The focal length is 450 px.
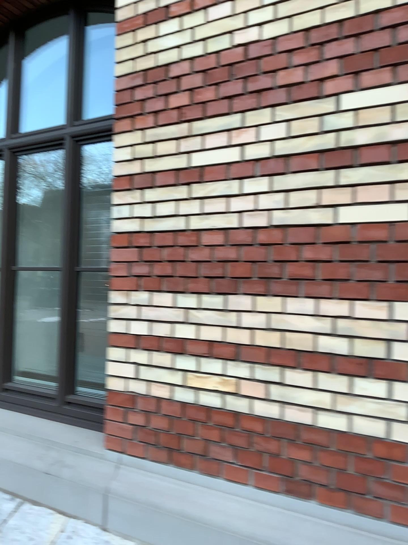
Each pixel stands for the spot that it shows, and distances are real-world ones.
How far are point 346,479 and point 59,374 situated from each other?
1.71 metres

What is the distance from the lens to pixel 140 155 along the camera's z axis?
2.18 meters

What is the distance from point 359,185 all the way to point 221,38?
89 cm

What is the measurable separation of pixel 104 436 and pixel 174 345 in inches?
24.7

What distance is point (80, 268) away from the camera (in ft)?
9.00

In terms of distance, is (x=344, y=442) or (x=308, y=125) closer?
(x=344, y=442)

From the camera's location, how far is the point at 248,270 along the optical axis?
6.12 ft

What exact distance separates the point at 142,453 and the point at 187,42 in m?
1.88

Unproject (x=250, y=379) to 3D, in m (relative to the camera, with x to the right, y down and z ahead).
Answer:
(0.19, 0.46, 1.84)

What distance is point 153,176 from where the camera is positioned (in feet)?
6.94

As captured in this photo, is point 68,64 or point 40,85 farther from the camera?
point 40,85

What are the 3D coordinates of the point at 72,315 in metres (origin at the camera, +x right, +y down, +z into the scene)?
(-0.78, 0.29, 2.67)

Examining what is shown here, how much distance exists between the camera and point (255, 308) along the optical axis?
1.84m

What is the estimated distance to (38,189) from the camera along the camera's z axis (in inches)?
109

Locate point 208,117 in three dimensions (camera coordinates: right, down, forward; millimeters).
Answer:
(22, -658, 1986)

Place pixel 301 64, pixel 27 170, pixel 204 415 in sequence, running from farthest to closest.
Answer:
pixel 27 170, pixel 204 415, pixel 301 64

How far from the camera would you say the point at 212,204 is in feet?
6.42

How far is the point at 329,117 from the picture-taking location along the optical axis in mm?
1726

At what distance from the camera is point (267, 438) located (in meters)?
1.79

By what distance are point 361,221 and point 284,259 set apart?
0.32 meters

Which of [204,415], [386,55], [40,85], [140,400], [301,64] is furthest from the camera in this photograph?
[40,85]

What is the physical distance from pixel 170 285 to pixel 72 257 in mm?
897

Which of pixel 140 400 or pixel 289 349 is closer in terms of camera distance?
pixel 289 349
